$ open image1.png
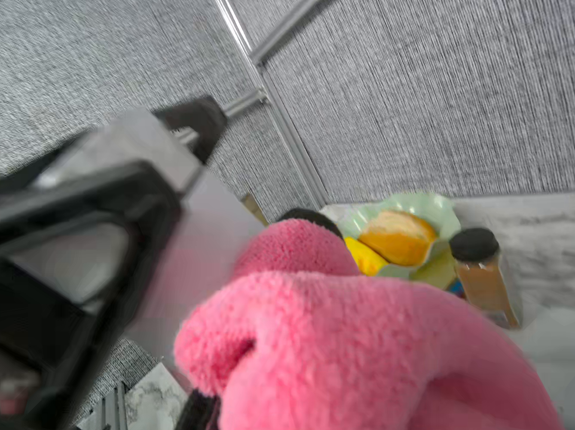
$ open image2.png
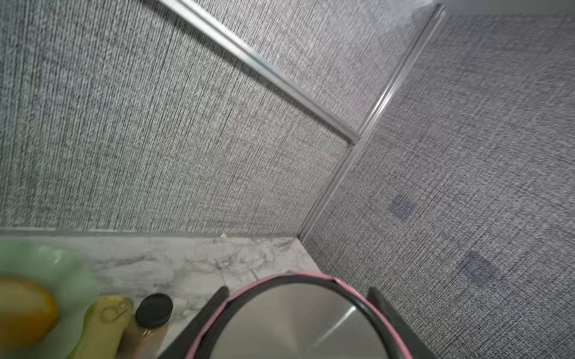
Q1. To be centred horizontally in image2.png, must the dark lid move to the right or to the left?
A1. right

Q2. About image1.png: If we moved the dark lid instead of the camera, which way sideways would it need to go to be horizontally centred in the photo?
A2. left

